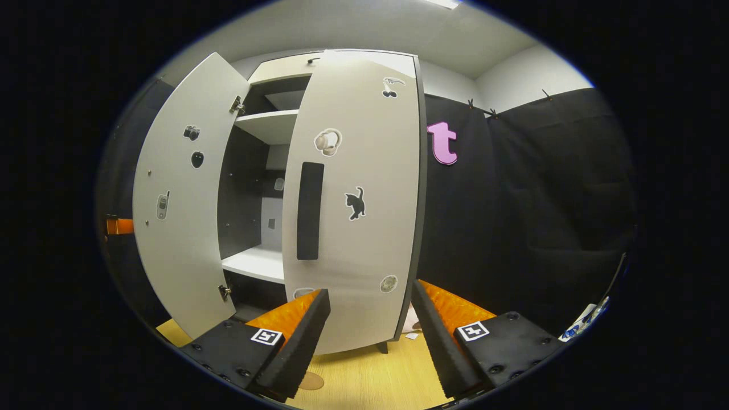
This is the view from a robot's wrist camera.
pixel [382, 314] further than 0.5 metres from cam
Nope
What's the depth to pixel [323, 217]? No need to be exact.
32 centimetres
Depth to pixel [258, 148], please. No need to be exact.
56 centimetres
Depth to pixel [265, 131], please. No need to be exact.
48 centimetres
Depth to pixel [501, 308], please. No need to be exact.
71 centimetres
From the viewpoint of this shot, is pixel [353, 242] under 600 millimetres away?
Yep
